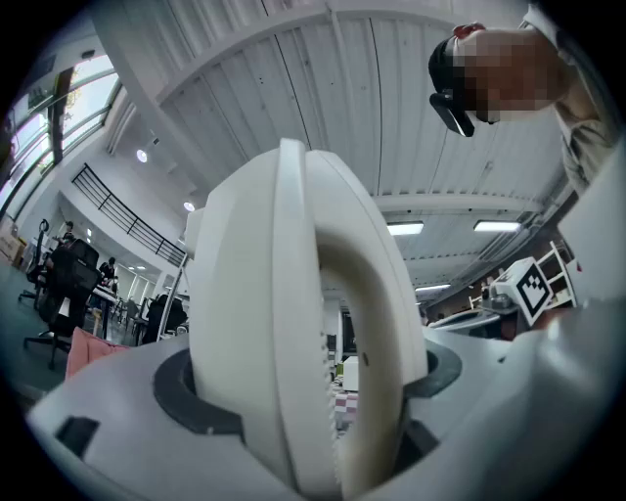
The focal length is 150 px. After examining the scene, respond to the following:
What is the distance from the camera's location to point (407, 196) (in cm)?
165.0

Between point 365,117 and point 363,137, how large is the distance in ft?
0.63

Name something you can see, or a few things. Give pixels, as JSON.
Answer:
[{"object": "telephone", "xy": [292, 324]}]

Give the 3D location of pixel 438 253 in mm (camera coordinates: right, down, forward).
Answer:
(2822, 79, 2766)

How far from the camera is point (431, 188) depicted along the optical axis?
1.52 meters

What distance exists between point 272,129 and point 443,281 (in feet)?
18.75

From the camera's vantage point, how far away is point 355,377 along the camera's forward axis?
101.9 centimetres

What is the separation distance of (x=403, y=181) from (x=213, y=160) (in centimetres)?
233.0

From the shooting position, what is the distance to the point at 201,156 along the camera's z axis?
4.188 ft

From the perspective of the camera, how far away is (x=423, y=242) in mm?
2491

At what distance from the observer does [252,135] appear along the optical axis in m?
1.21

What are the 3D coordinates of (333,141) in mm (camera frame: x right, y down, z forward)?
(184, -1091, 1266)

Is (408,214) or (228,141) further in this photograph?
(408,214)

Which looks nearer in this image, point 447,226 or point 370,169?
point 370,169

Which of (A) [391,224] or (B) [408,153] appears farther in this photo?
(A) [391,224]

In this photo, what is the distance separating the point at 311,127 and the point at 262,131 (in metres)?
0.49

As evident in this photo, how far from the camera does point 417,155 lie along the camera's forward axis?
123.9 centimetres

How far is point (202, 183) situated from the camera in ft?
4.67
